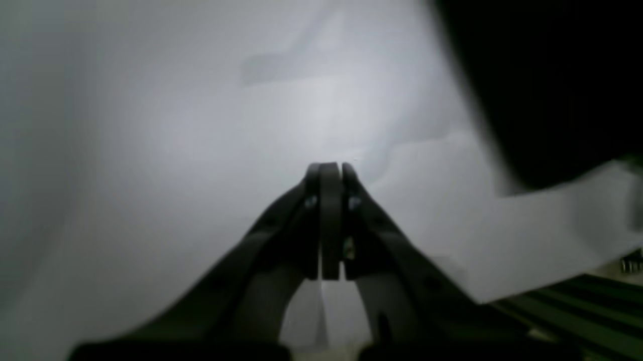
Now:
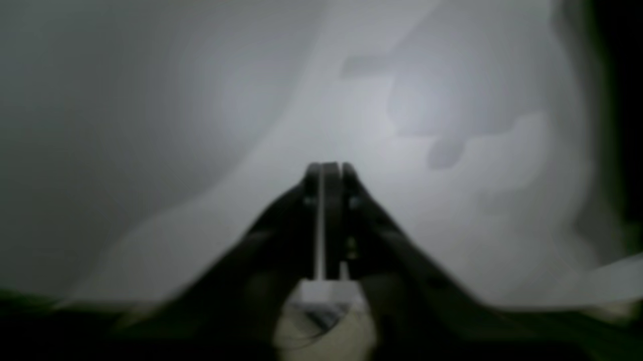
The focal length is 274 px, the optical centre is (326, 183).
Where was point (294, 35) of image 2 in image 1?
[113, 57]
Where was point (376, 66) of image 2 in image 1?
[222, 74]
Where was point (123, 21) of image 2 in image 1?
out of view
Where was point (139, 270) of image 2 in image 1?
out of view
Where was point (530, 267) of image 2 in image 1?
[449, 265]
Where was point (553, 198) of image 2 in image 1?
[459, 181]
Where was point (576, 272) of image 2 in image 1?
[500, 257]
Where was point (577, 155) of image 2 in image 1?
[475, 127]
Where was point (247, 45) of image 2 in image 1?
[56, 83]
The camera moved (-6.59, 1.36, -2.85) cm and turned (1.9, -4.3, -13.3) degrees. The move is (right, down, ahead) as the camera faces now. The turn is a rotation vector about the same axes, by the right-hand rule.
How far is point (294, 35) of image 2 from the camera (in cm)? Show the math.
Same point in image 1: (113, 57)
Lens distortion: small
Without the rotation = (113, 57) rotated by (-1.9, 4.3, 13.3) degrees = (178, 33)
Shift in x = 178 - 294 = -116 px
Pixels from centre = 178 - 326 = -148 px
Depth = (focal length * move right - pixels from centre * move ahead) / shift = (274 * (-6.59) - (-148) * (-2.85)) / (-116) = (-1805.66 - 421.8) / (-116) = -2227.46 / (-116) = 19.2 cm
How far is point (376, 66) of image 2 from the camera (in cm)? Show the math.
Same point in image 1: (222, 74)
Lens distortion: small
Without the rotation = (222, 74) rotated by (-1.9, 4.3, 13.3) degrees = (272, 69)
Shift in x = 272 - 376 = -104 px
Pixels from centre = 272 - 326 = -54 px
Depth = (focal length * move right - pixels from centre * move ahead) / shift = (274 * (-6.59) - (-54) * (-2.85)) / (-104) = (-1805.66 - 153.9) / (-104) = -1959.56 / (-104) = 18.8 cm
